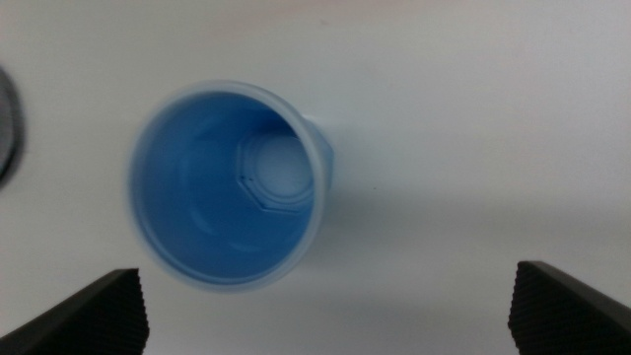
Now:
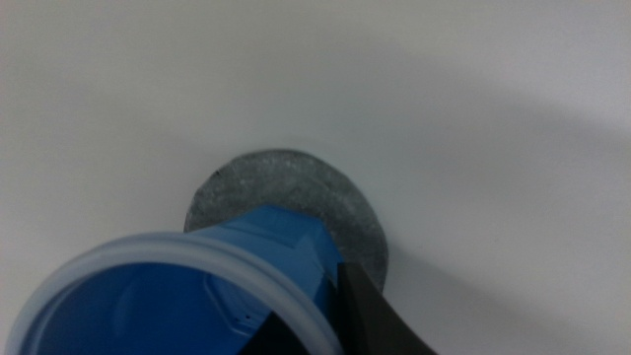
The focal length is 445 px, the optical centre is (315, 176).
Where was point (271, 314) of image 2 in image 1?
on the gripper
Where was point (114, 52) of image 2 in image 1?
out of view
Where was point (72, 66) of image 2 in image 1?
out of view
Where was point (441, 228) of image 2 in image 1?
[44, 36]
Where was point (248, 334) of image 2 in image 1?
on the gripper
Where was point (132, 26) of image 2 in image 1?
out of view
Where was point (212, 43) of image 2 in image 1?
out of view
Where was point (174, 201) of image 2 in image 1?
out of view
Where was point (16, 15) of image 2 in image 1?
out of view
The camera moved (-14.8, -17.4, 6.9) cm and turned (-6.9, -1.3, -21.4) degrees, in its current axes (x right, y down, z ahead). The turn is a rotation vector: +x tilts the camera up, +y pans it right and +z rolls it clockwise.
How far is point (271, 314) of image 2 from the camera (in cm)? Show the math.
Same point in image 1: it moves with the camera, so can't triangulate
Depth by eye ≈ 9.0 cm
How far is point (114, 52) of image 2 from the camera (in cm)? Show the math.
Same point in image 1: out of view, so can't triangulate
Depth by eye ≈ 19.3 cm
